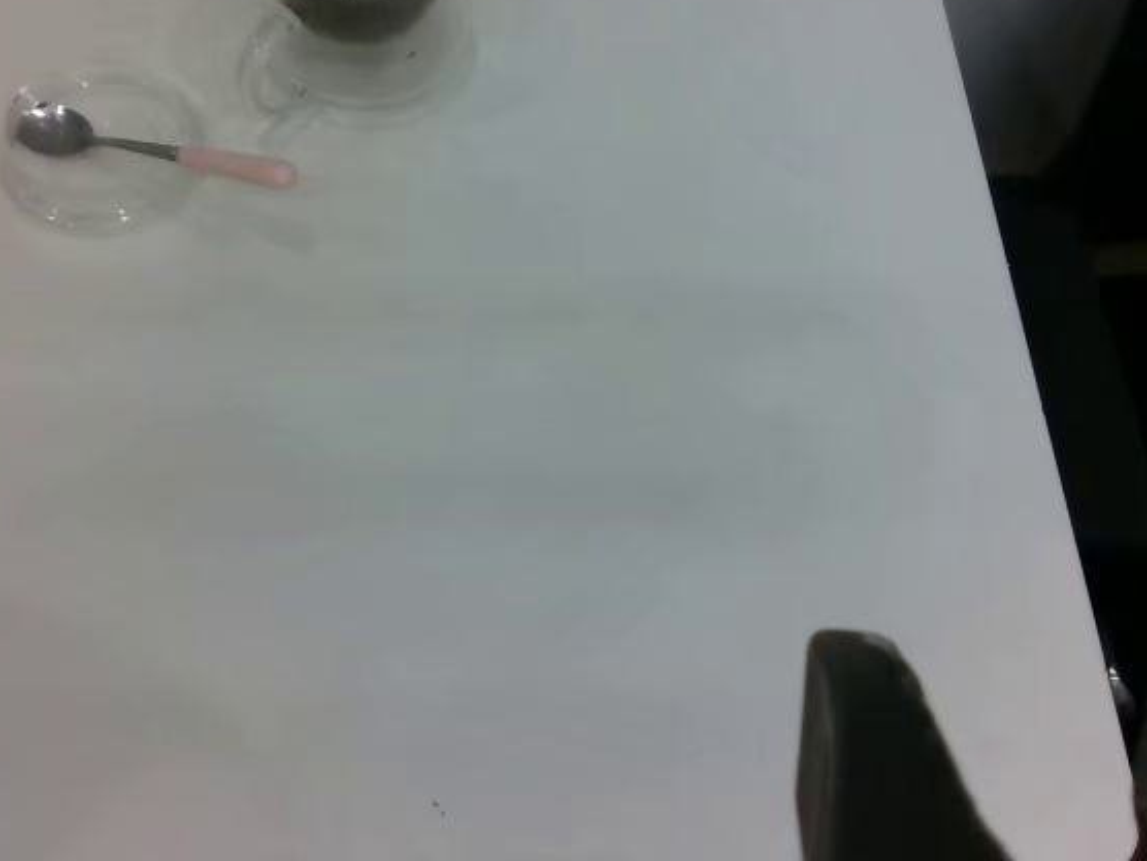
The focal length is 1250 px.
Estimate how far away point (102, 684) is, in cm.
45.0
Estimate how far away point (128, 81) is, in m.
0.579
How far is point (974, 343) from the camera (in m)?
0.541
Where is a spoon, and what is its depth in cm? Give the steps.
Position in the image: (50, 129)
Edges: (18, 125), (289, 163)
Apparent span = √((289 − 18)² + (163 − 125)²) = 274 px
True span ≈ 12.7 cm
Depth = focal length × true span ÷ apparent span = 1250 × 12.7 ÷ 274 = 57.9 cm
